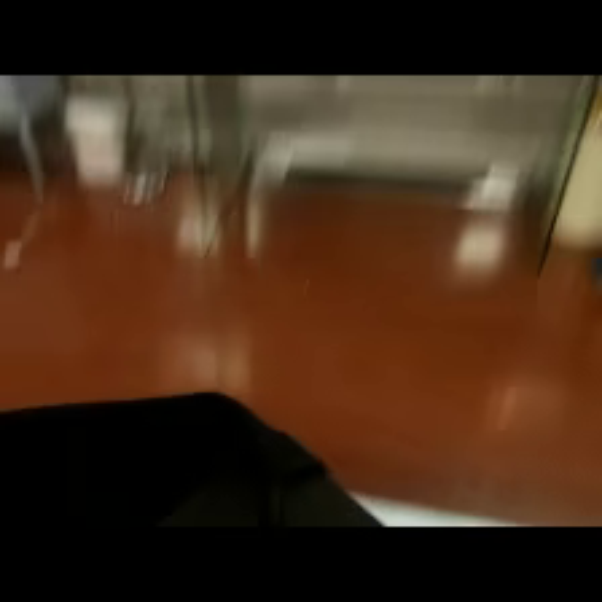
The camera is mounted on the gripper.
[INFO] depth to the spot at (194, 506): 140 mm
